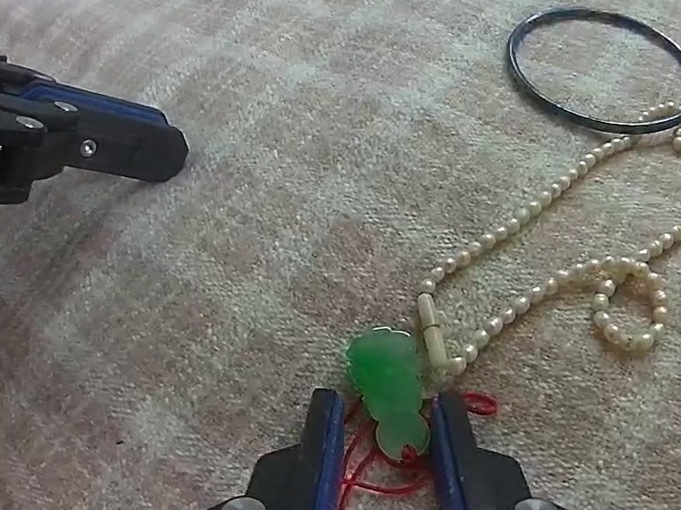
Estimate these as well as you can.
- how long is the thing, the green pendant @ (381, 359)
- 3.0 centimetres.
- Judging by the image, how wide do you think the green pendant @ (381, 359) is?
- 1.3 centimetres.
